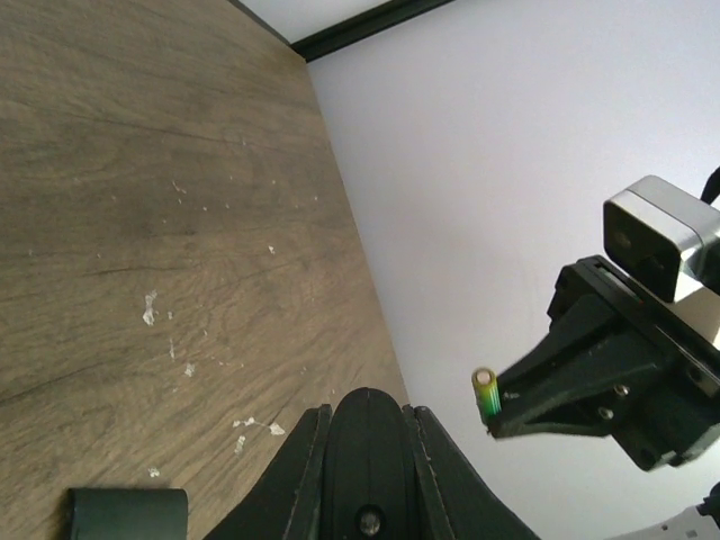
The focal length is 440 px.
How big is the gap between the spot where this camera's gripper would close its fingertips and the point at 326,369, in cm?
38.2

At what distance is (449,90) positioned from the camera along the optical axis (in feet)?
2.303

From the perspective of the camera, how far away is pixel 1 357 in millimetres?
175

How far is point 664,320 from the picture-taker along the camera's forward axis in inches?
8.37

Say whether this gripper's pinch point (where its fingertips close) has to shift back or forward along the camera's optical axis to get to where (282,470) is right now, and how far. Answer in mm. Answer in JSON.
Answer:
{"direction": "back", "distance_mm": 27}

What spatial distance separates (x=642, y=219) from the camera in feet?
0.590

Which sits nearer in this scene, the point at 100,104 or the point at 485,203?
the point at 100,104

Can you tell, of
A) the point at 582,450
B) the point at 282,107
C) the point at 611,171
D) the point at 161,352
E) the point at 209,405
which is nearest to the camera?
the point at 161,352

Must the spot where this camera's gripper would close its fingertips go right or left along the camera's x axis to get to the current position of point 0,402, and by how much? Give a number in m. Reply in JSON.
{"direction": "left", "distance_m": 0.143}

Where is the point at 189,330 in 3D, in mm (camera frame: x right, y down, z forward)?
(-113, 36, 284)

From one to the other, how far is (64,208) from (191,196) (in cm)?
11.0

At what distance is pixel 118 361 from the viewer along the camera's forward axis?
22.6cm

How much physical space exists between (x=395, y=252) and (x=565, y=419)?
0.556m

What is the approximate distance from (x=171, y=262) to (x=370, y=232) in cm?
50.1

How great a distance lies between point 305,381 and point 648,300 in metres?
0.293

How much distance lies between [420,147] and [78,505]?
65.7 centimetres

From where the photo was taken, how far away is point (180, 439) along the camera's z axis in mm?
252

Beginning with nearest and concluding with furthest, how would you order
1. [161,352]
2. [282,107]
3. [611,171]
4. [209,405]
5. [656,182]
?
1. [656,182]
2. [161,352]
3. [209,405]
4. [282,107]
5. [611,171]

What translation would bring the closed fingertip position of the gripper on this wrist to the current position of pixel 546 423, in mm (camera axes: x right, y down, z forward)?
(88, 38, 118)

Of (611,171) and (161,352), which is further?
(611,171)

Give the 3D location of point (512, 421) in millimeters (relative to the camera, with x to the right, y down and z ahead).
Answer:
(67, 67, 198)

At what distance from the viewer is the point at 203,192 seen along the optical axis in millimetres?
338

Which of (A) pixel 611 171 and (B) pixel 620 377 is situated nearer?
(B) pixel 620 377

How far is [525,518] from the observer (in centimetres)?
81.0

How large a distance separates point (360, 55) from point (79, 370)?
2.198 ft

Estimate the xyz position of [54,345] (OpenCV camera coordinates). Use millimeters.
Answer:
(-140, 32, 196)

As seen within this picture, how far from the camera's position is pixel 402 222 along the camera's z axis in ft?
2.461
